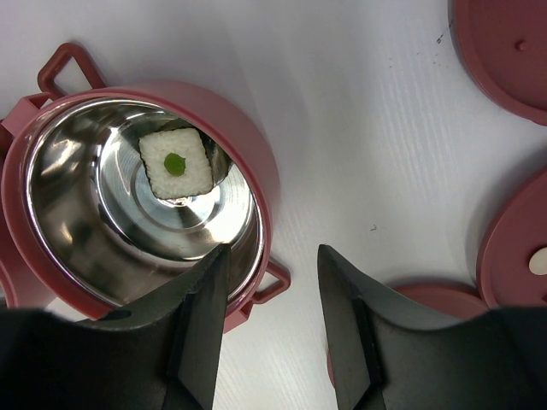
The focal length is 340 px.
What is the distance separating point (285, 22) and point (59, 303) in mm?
289

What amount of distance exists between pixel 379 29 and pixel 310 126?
6.5cm

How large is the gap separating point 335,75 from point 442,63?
6.0 cm

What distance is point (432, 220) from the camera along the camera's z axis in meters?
0.227

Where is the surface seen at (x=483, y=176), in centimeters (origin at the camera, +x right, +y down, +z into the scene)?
(13.2, -2.1, 21.2)

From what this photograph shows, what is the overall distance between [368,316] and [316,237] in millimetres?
167

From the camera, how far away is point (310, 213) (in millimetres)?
234

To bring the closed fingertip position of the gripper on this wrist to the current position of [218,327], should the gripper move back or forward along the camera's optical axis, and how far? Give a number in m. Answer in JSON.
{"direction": "back", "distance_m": 0.028}

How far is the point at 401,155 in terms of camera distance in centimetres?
21.2

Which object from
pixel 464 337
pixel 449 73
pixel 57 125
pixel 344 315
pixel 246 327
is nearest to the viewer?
pixel 464 337

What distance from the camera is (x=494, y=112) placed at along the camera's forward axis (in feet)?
0.645

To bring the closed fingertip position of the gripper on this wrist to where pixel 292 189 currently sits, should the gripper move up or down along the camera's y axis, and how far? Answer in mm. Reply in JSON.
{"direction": "up", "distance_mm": 33}

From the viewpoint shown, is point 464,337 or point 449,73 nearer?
point 464,337

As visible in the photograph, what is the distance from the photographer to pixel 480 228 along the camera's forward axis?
22.6 centimetres

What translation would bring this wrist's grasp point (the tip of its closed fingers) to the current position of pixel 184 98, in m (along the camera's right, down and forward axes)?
(-0.044, -0.073, 0.014)

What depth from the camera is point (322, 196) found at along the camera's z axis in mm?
228

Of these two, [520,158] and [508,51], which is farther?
[520,158]

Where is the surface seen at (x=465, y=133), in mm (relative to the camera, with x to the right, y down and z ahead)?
(115, -46, 203)

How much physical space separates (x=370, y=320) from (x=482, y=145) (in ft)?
0.598

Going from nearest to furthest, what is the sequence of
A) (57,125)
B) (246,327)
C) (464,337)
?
(464,337) < (57,125) < (246,327)

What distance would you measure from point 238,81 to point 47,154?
0.114 meters

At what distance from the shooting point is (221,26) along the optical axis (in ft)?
0.627

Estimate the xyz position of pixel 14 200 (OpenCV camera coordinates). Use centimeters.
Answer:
(-14.2, -0.5, 17.9)

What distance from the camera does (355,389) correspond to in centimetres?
8.2

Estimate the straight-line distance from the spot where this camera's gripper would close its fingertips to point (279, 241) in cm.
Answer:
9.6

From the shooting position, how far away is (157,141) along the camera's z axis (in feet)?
0.639

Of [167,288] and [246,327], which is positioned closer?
[167,288]
